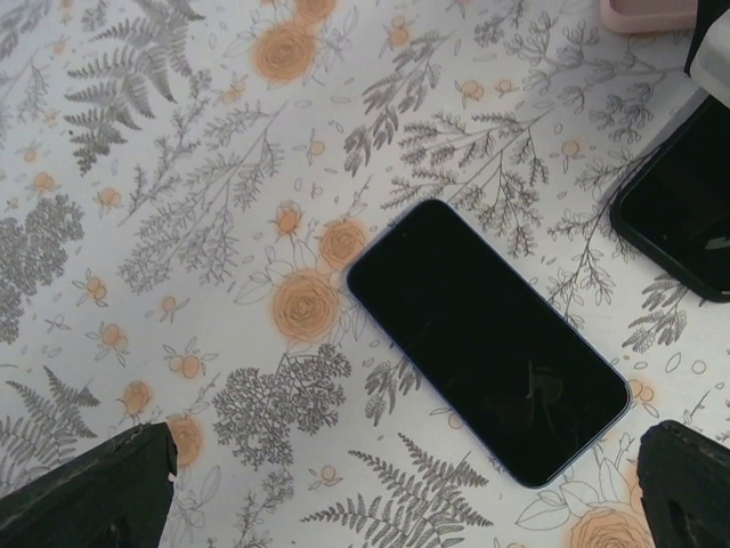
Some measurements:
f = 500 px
1. Let me know the depth of the surface at (598, 344). [m] A rough figure will do. Reply in plain English.
Looks like 0.24 metres.
2. depth from camera for the surface at (720, 300)
[m] A rough figure will do. Reply in plain English.
0.23 metres from the camera.
3. depth of the surface at (142, 177)
[m] A rough figure will do. Reply in plain English.
The depth is 0.34 metres.
4. Looking at this photo, what's the depth of the surface at (553, 210)? [m] A rough figure will do. Reply in plain English.
The camera is 0.26 metres from the surface at (553, 210).
5. the depth at the surface at (201, 288)? [m] A rough figure will do. Reply in plain English.
0.31 metres or so.
6. From this vantage point, how far off is the surface at (532, 25)? [m] A rough figure will do. Reply in plain English.
About 0.29 metres from the camera.
